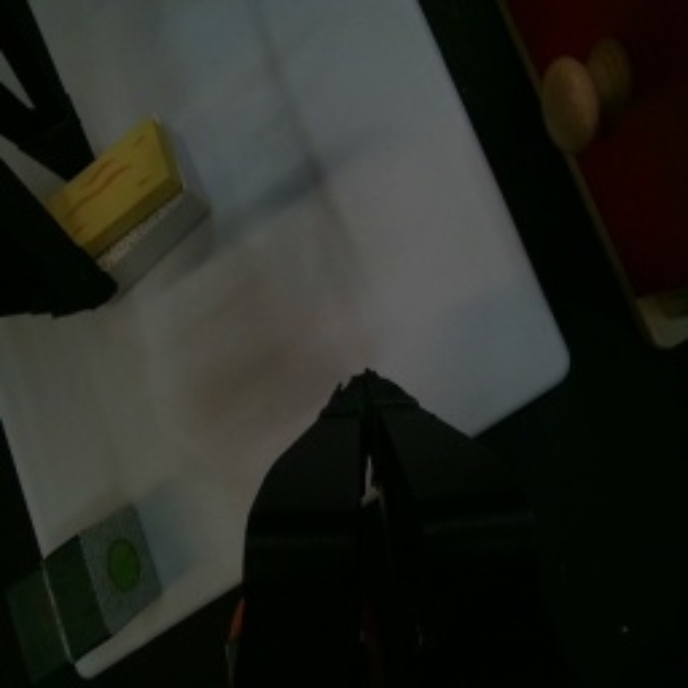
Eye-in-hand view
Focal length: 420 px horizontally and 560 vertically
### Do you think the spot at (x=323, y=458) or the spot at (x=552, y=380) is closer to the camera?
the spot at (x=323, y=458)

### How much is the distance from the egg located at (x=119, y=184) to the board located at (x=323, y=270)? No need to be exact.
92 mm

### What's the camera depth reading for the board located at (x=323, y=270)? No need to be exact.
194 mm

